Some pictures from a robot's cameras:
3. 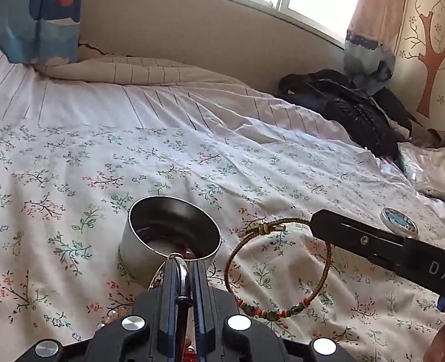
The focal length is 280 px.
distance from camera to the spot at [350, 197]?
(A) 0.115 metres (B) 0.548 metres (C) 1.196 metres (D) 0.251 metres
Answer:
(B)
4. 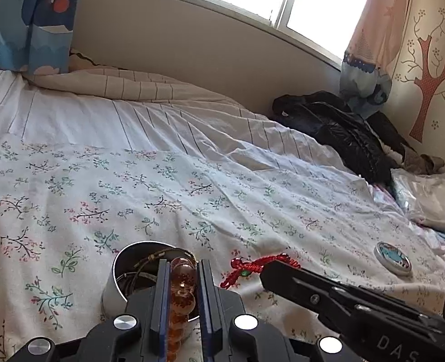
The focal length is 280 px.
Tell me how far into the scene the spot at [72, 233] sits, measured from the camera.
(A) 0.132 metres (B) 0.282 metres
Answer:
(B)
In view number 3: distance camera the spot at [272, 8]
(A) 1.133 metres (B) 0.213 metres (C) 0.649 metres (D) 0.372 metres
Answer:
(A)
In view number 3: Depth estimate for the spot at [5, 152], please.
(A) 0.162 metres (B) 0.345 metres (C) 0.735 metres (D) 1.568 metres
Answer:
(B)
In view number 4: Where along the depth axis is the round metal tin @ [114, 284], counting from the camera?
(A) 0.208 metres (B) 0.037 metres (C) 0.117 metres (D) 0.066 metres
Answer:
(A)
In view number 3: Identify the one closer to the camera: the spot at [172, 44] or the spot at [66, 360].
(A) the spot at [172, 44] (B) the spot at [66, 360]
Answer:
(B)
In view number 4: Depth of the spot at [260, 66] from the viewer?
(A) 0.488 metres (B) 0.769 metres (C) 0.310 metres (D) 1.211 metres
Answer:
(D)
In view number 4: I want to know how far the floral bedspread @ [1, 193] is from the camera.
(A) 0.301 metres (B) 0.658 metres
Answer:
(A)
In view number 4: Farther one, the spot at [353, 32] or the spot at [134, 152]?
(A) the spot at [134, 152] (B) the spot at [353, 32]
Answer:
(B)
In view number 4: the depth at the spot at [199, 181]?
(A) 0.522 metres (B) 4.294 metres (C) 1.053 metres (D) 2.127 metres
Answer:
(A)
